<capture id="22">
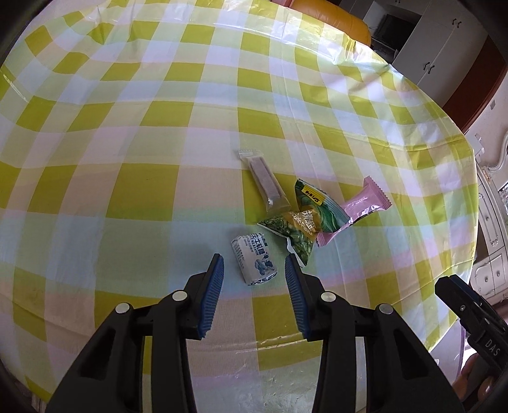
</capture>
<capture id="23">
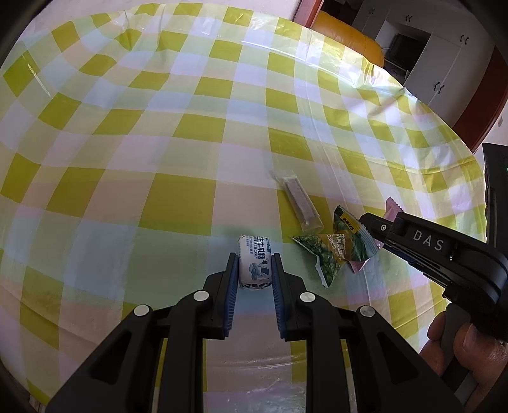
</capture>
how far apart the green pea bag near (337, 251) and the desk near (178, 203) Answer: 130 mm.
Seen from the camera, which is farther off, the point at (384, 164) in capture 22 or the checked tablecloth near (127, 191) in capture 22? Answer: The point at (384, 164) in capture 22.
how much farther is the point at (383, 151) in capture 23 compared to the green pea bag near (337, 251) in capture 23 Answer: 164 mm.
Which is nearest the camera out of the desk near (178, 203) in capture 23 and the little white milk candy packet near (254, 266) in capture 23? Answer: The little white milk candy packet.
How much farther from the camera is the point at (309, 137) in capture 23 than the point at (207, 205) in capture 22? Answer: 109 mm.
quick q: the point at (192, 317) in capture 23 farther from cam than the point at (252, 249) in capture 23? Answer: Nope.
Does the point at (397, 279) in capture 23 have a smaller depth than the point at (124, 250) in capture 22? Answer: Nope.
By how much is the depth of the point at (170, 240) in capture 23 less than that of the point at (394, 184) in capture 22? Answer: 125 mm.
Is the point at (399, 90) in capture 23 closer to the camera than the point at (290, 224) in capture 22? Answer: Nope.
